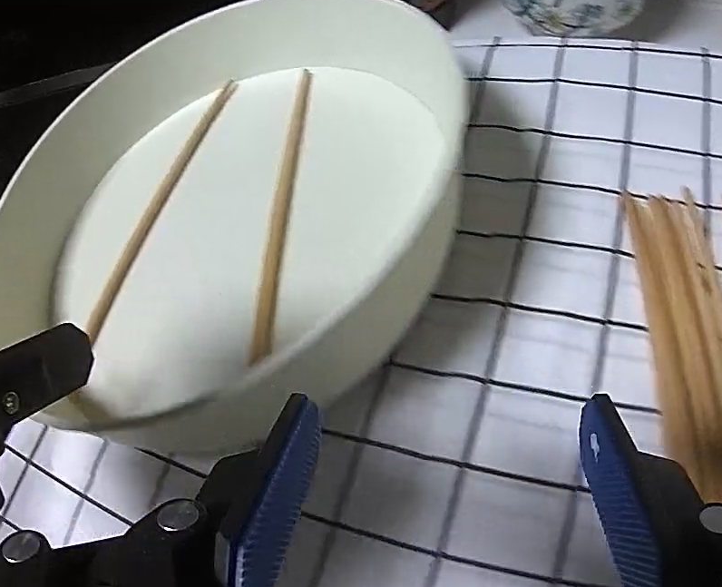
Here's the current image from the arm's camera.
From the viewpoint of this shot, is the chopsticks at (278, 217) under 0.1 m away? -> No.
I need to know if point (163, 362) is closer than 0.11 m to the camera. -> No.
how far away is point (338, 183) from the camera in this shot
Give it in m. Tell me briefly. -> The depth of point (338, 183) is 0.295 m.
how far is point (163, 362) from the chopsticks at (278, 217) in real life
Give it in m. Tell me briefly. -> The real-world distance between the chopsticks at (278, 217) and point (163, 362) is approximately 0.095 m.
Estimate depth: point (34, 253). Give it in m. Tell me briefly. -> From the lens, point (34, 253) is about 0.321 m away.
